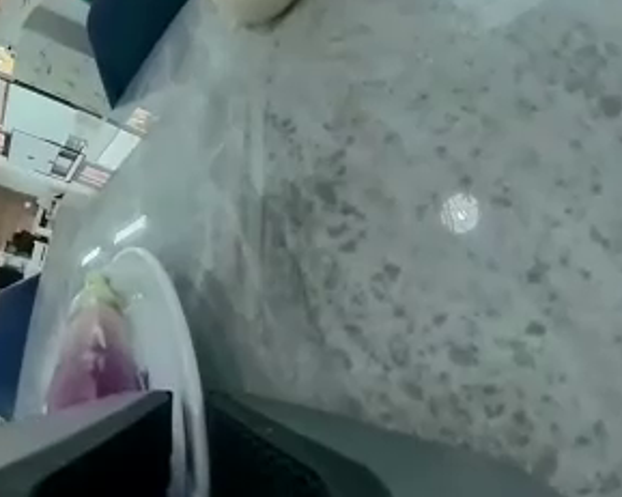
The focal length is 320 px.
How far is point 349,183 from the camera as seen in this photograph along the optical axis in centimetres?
10.4

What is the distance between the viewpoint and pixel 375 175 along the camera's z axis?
9.8 centimetres

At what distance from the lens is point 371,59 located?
109mm

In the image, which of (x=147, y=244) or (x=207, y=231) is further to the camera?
(x=147, y=244)

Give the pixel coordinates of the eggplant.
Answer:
(82,356)

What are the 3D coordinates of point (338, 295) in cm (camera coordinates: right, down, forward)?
(0.8, 1.3, 9.6)

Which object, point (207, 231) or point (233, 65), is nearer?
point (207, 231)

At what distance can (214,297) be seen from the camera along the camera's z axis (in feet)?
0.43

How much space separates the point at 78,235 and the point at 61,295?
3.49 inches

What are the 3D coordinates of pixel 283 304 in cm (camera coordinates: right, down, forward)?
(-0.9, 1.8, 10.8)

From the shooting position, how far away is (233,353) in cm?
11.5

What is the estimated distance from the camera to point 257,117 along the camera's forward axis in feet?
0.48

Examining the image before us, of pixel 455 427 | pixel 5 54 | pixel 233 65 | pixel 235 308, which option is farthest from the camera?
pixel 5 54

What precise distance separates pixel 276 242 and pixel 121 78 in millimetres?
455

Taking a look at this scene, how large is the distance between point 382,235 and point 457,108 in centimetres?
3.9

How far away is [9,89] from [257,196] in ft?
17.19

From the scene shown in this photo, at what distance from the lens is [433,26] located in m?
0.10

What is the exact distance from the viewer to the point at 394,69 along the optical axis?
0.335ft
